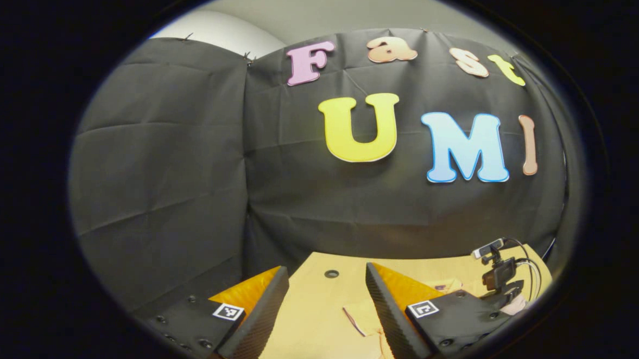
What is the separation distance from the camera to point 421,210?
2.022ft

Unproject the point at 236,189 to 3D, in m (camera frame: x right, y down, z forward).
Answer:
(-0.477, 0.061, 0.922)

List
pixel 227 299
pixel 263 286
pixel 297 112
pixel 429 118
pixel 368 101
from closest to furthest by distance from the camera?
1. pixel 227 299
2. pixel 263 286
3. pixel 429 118
4. pixel 368 101
5. pixel 297 112

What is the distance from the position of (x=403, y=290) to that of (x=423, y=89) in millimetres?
878

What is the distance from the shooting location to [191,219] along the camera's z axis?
63.9 cm

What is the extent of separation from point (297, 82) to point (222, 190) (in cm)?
82.5

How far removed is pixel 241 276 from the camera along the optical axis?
31.62 inches

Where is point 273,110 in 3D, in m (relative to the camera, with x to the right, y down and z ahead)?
(-0.268, -0.453, 0.911)

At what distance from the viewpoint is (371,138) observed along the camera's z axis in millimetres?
723

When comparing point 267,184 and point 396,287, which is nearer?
point 396,287

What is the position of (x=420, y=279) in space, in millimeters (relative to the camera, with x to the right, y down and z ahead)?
(379, 423, 467)

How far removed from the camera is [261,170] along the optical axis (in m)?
0.93

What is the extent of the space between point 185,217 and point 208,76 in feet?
3.05

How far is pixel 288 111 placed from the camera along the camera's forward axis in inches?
34.25

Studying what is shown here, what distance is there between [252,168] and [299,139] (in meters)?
0.35

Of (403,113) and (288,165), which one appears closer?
(403,113)

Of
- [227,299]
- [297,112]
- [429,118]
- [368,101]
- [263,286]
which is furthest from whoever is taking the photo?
[297,112]

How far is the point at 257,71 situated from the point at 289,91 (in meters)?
0.46

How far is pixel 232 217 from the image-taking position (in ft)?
2.82

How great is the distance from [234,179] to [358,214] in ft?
2.32

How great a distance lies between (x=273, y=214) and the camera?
0.90 meters

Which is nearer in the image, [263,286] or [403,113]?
[263,286]

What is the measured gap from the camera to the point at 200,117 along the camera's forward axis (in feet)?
2.37
